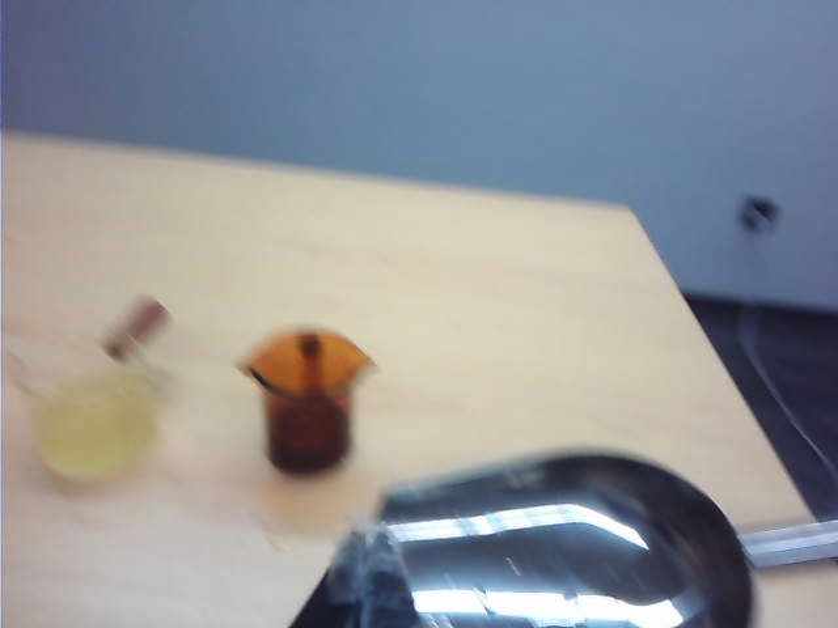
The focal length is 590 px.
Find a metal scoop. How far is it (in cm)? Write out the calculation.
Position in the image: (576, 548)
Edge pixels: (348, 539), (740, 539)
Size in pixels = 740 - 348 = 392 px
True size ~ 18.0 cm
Distance from the camera = focal length * true size / size in pixels = 590 * 18.0 / 392 = 27.1 cm
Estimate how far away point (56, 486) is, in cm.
31.3
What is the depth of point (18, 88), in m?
1.588
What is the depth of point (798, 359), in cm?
190.1
